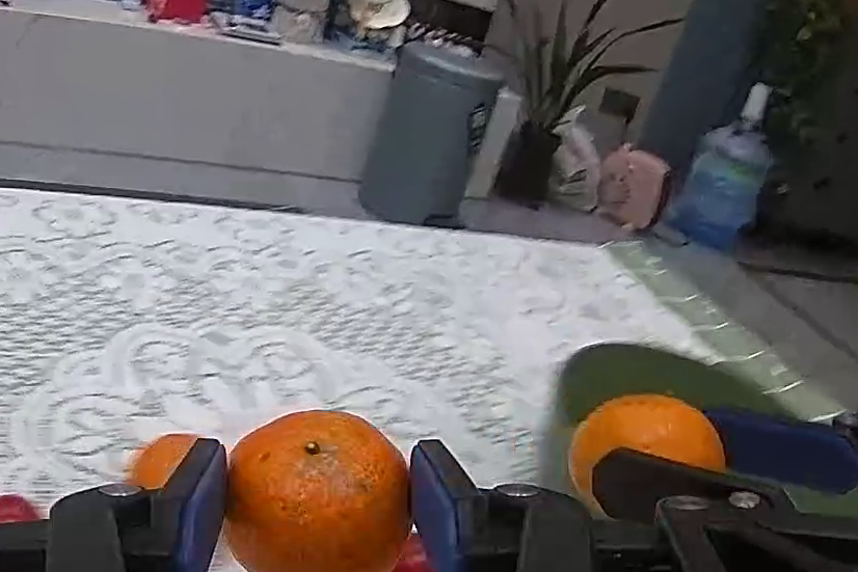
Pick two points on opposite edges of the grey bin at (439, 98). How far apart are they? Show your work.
True span: about 23.7 cm
Opposite edges: (379, 122), (476, 152)
Span in pixels = sqrt((476 - 379)^2 + (152 - 122)^2) = 102 px
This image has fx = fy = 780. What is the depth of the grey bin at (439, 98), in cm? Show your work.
Distance = focal length * true span / span in pixels = 780 * 23.7 / 102 = 181.2 cm
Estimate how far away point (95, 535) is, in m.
0.092
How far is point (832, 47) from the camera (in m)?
2.353
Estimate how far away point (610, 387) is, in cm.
39.4
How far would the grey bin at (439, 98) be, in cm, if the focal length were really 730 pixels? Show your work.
Distance = focal length * true span / span in pixels = 730 * 23.7 / 102 = 169.6 cm
